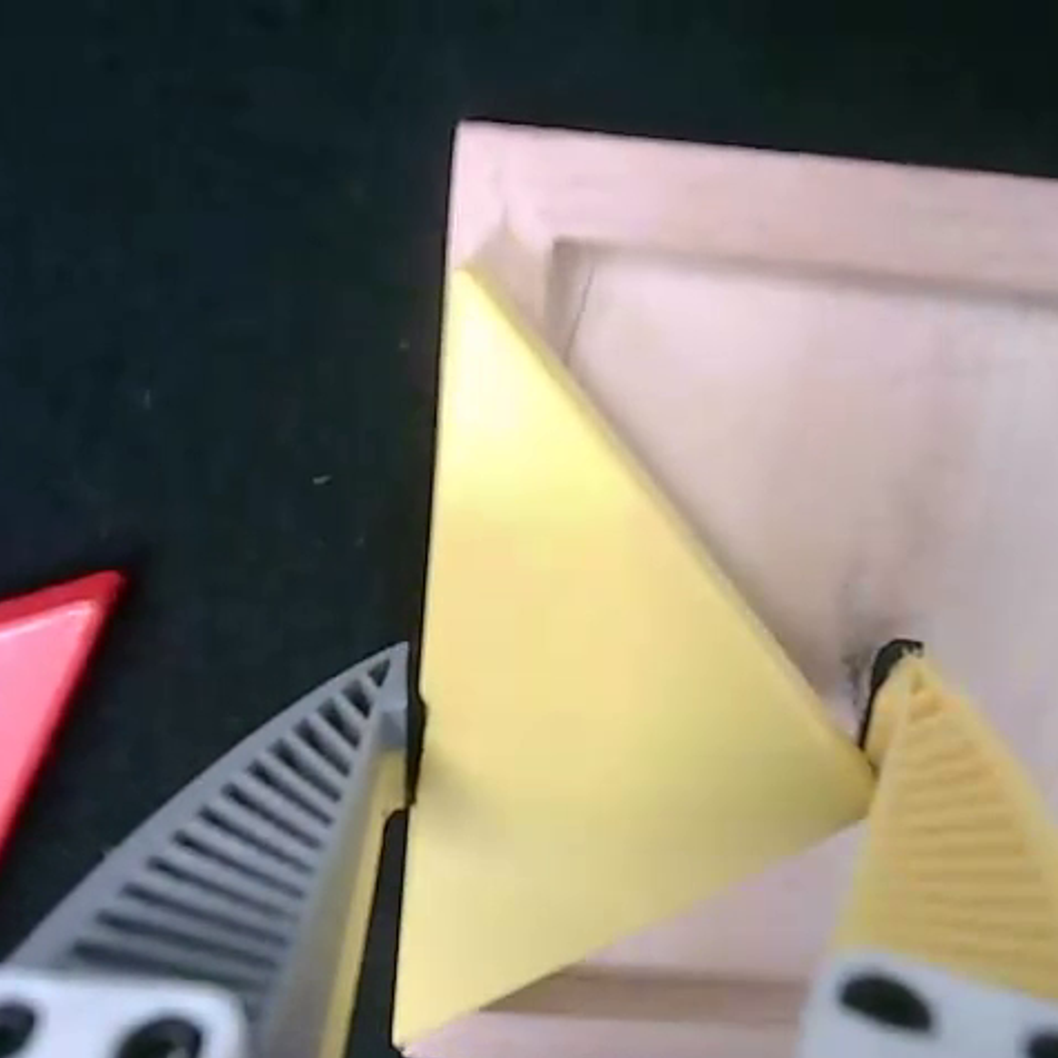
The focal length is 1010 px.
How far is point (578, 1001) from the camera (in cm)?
13.7
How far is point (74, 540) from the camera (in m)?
0.112
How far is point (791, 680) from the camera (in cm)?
10.7
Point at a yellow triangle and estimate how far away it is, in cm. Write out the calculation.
Location: (631, 751)
Opposite edges: (423, 658), (809, 686)
Span in the image = √((809 − 423)² + (686 − 658)²) = 387 px
Actual span ≈ 4.1 cm
Depth = focal length × actual span ÷ span in the image = 1010 × 4.1 ÷ 387 = 10.7 cm
